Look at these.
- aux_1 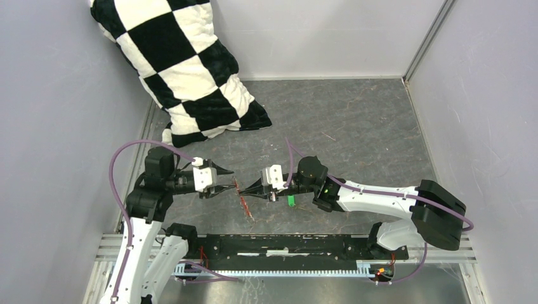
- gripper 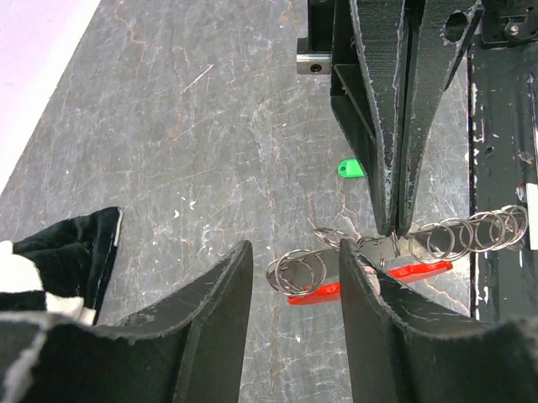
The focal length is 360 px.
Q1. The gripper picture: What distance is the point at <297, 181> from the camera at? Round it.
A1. 0.44m

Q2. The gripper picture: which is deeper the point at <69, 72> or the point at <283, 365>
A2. The point at <69, 72>

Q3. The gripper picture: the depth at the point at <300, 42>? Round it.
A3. 0.18m

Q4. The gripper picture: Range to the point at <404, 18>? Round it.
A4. 0.12m

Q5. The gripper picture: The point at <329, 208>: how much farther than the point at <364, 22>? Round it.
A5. 0.29m

